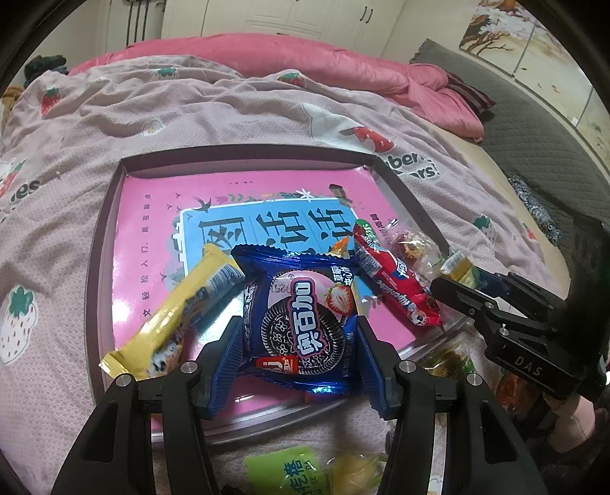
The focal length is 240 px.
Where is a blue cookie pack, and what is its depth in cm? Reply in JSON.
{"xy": [299, 306], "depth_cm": 10.0}
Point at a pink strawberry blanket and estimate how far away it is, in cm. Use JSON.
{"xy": [416, 86], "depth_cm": 72.4}
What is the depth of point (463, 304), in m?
0.131
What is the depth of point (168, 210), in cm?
17.4
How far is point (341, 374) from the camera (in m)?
0.103
